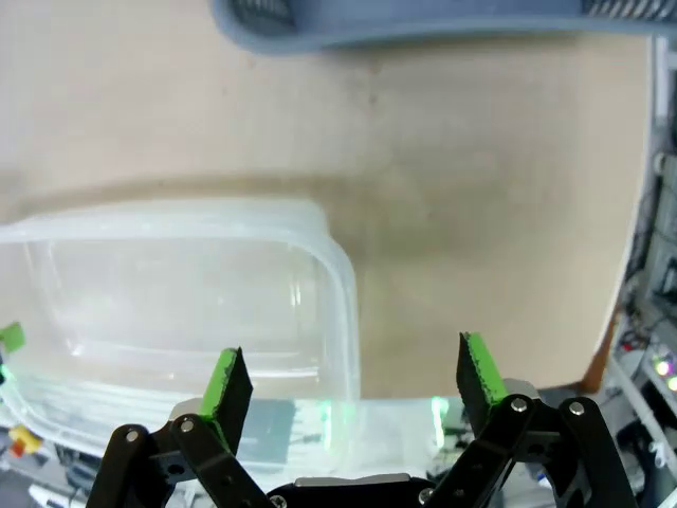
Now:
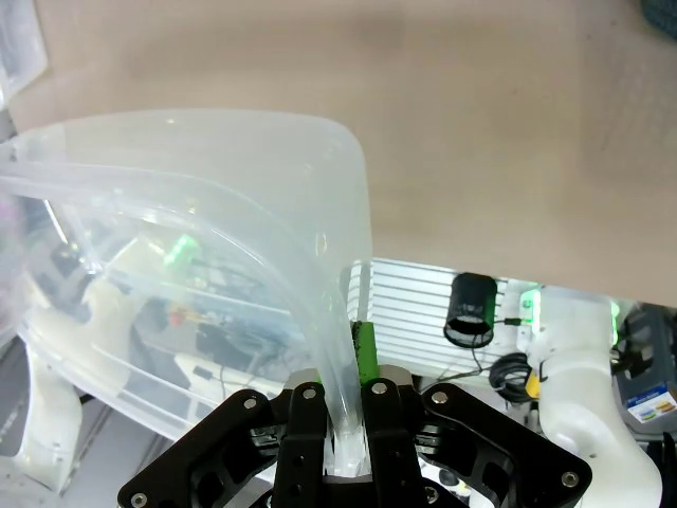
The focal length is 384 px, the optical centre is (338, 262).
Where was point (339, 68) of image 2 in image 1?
[23, 192]
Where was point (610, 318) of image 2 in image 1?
[429, 420]
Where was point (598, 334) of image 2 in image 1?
[405, 445]
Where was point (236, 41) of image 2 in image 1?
out of view
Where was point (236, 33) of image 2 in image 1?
out of view
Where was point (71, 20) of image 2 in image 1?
out of view
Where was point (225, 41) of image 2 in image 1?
out of view
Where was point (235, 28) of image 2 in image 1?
out of view
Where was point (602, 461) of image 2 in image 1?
out of view
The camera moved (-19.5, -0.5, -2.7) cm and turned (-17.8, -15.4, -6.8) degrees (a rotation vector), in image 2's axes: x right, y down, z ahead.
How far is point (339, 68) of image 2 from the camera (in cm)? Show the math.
In image 1: (23, 192)
Lens distortion: too large to triangulate
Depth by eye ~ 31.0 cm
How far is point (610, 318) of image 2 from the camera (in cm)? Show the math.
In image 1: (429, 420)
Lens distortion: too large to triangulate
Depth by eye ~ 48.3 cm
